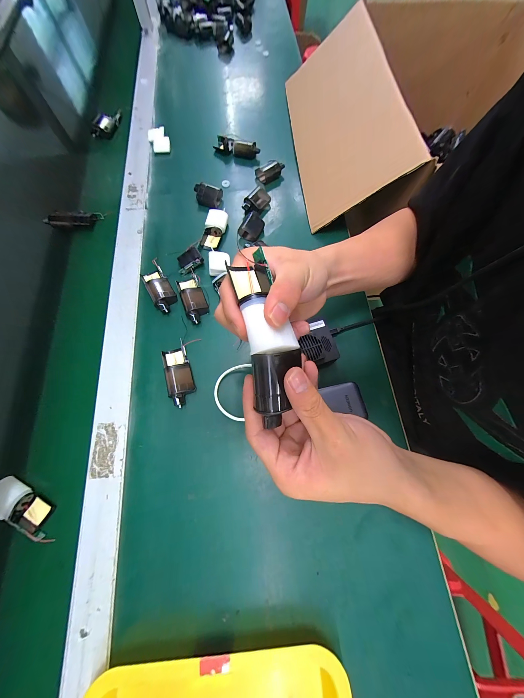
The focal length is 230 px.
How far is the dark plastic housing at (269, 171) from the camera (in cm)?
46.8
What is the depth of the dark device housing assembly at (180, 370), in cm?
33.6
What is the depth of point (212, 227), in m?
0.404
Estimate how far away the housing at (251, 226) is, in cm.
42.1
